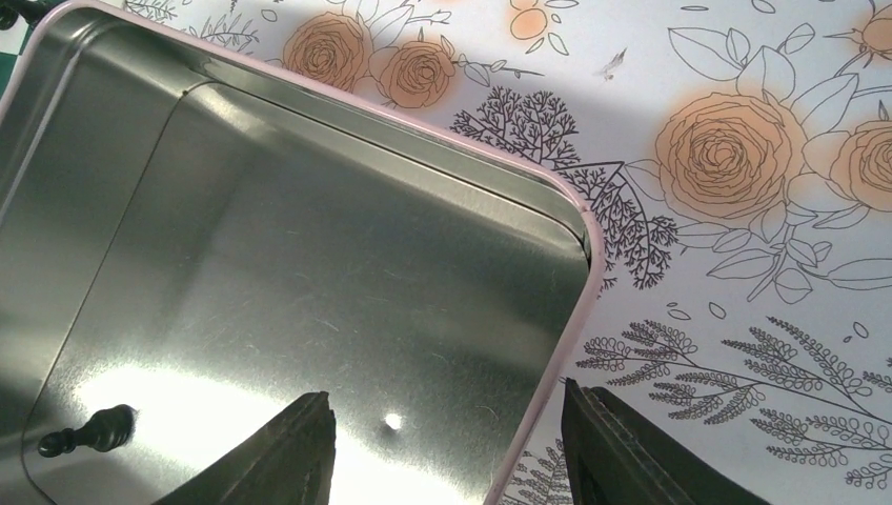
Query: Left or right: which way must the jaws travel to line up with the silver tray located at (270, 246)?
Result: left
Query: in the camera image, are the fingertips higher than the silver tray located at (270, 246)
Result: no
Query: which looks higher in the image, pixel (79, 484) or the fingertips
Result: the fingertips
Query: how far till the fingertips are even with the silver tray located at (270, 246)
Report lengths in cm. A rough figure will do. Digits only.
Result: 8
